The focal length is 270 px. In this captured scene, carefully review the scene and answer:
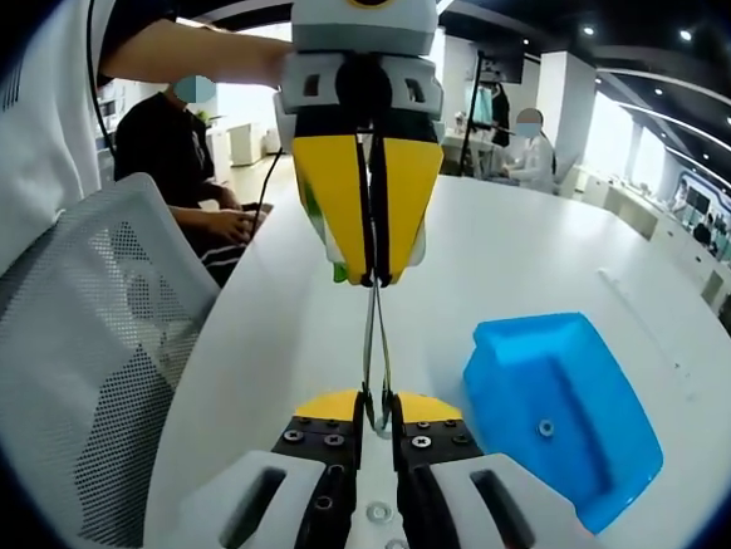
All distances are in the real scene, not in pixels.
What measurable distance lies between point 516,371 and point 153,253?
1.148ft

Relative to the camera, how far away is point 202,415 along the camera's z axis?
0.487ft

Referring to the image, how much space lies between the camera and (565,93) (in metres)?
2.233

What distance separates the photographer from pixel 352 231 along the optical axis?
77 millimetres

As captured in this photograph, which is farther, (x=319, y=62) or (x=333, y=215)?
(x=319, y=62)

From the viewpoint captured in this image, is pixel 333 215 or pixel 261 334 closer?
pixel 333 215

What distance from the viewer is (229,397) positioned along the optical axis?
6.51 inches

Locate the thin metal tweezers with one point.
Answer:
(373,343)

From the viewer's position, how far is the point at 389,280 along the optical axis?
0.080 m

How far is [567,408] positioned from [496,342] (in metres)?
0.098

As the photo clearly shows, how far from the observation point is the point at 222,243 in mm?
661

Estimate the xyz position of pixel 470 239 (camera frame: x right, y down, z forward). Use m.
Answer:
(0.161, -0.054, 0.385)

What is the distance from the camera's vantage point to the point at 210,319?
225 millimetres

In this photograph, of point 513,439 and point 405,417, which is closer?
point 405,417

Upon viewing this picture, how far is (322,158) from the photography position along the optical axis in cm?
8.0

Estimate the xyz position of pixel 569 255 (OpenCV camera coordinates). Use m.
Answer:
(0.362, -0.033, 0.371)

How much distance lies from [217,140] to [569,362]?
3.456 m

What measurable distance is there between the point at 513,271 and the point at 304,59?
0.336m
